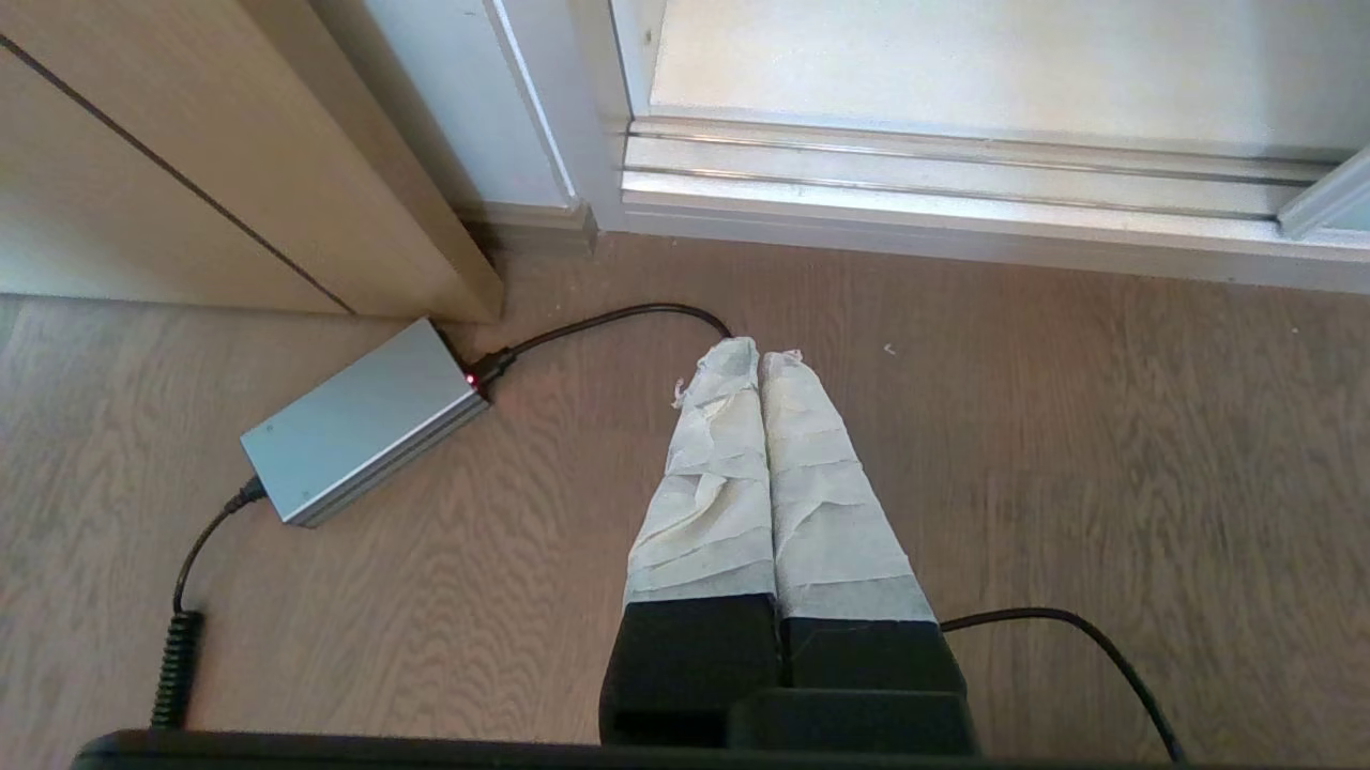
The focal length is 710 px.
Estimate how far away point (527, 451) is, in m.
0.705
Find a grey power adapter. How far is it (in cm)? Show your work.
Pixel: (339, 440)
Opposite edges: (265, 489), (458, 364)
Apparent size = √((458 − 265)² + (489 − 364)²) = 230 px
Real size ≈ 21.0 cm
Depth = focal length × real size / apparent size = 710 × 21.0 / 230 = 64.8 cm
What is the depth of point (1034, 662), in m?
0.627
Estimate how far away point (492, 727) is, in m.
0.628
